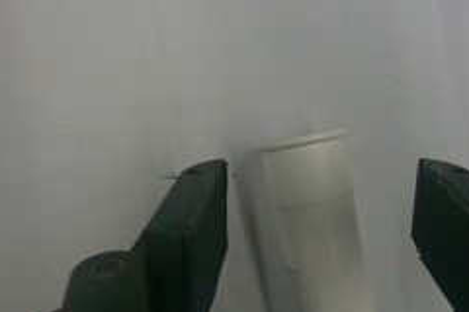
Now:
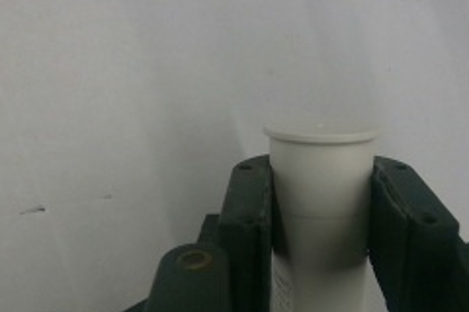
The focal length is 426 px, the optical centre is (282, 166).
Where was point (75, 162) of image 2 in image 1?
[210, 141]
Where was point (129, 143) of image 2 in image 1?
[261, 130]
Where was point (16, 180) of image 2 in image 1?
[159, 149]
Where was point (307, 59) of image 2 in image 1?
[436, 73]
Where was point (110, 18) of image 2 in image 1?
[260, 10]
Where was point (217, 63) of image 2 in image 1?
[351, 65]
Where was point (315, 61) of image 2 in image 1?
[443, 76]
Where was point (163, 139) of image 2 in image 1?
[291, 131]
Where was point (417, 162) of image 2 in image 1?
out of view
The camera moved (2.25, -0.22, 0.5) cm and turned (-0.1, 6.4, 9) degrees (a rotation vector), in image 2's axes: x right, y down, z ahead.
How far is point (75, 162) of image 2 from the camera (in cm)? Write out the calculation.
Match in image 1: (210, 141)
Lens distortion: small
With the camera's turn undone = (210, 141) rotated by (0.1, -6.4, -9) degrees = (157, 155)
Parallax in x = 157 − 75 = 82 px
Pixels from centre = 157 − 282 = -125 px
Depth = (focal length × move right − pixels from centre × move ahead) / parallax = (426 × 2.25 − (-125) × 0.5) / 82 = (958.5 − (-62.5)) / 82 = 1021 / 82 = 12.5 cm
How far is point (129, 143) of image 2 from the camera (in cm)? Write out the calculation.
Match in image 1: (261, 130)
Lens distortion: small
With the camera's turn undone = (261, 130) rotated by (0.1, -6.4, -9) degrees = (207, 136)
Parallax in x = 207 − 129 = 78 px
Pixels from centre = 207 − 282 = -75 px
Depth = (focal length × move right − pixels from centre × move ahead) / parallax = (426 × 2.25 − (-75) × 0.5) / 78 = (958.5 − (-37.5)) / 78 = 996 / 78 = 12.8 cm
